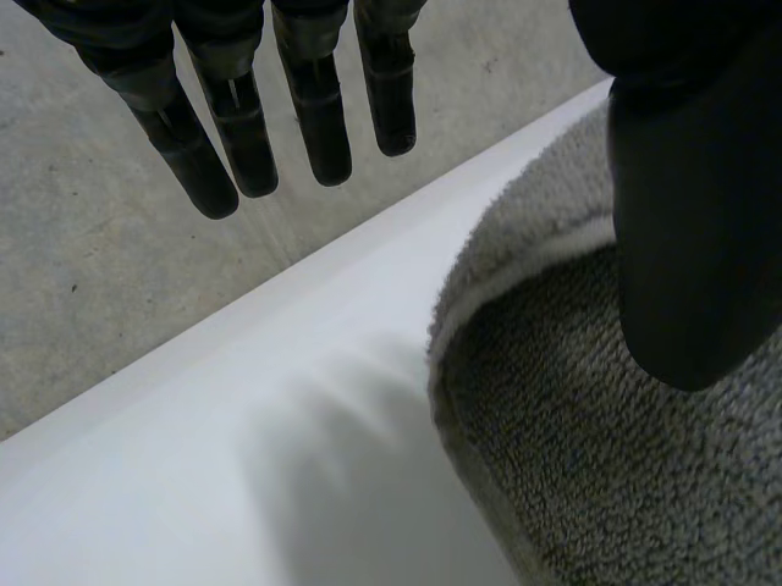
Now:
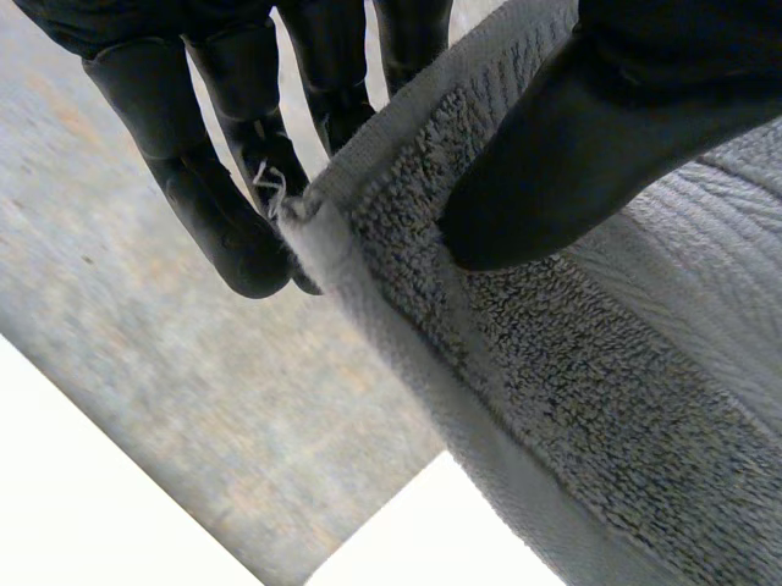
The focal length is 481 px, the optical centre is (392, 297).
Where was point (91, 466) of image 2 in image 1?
out of view
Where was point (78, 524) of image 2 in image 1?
out of view
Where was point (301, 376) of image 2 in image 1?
out of view
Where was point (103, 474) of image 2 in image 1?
out of view
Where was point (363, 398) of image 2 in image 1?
out of view
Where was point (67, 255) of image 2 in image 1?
out of view
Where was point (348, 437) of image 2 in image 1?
out of view
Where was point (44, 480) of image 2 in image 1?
out of view
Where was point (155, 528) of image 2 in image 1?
out of view
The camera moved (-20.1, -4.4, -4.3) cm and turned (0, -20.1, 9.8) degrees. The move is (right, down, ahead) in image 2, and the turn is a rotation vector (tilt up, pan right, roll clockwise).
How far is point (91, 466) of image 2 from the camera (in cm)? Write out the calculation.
Same point in image 1: out of view, so can't triangulate
Estimated depth ~ 51.4 cm
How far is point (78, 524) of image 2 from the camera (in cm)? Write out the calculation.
Same point in image 1: out of view, so can't triangulate
Estimated depth ~ 46.6 cm
